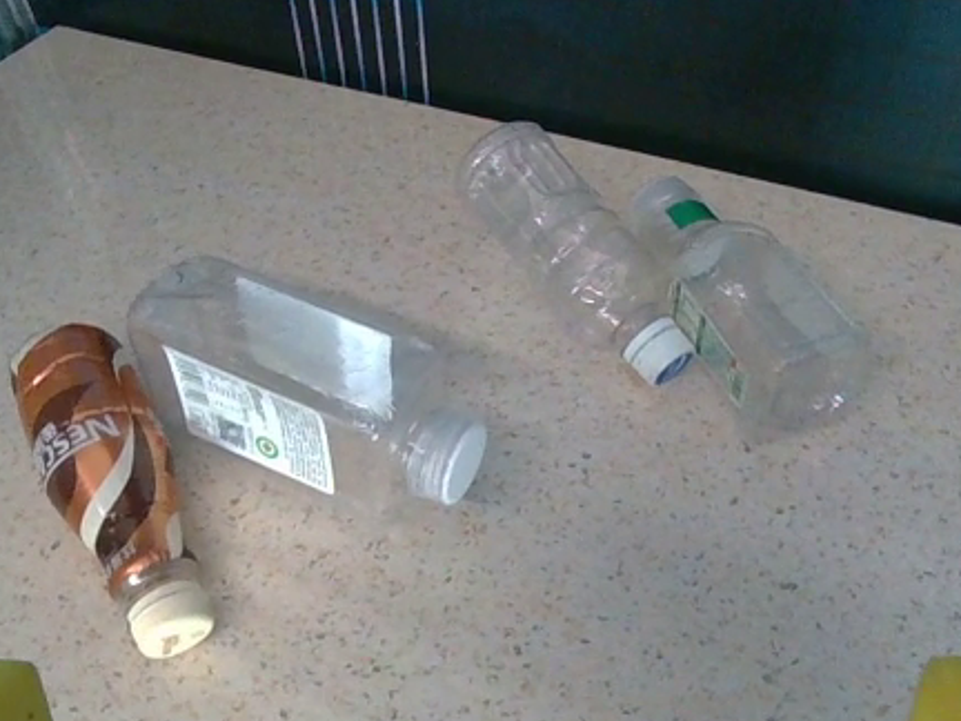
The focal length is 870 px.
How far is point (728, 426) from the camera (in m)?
0.432
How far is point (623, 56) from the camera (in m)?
0.566
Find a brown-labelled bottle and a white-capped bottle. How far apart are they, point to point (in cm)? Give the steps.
Brown-labelled bottle: pixel (96, 439), depth ≈ 37.6 cm
White-capped bottle: pixel (541, 210), depth ≈ 45.1 cm
Gap across the image ≈ 22.9 cm
Depth gap = 45.1 − 37.6 = 7.5 cm
Distance = √(gap across the image² + depth gap²) = √(22.9² + 7.5²) = 24.1 cm
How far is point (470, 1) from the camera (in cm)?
58.7
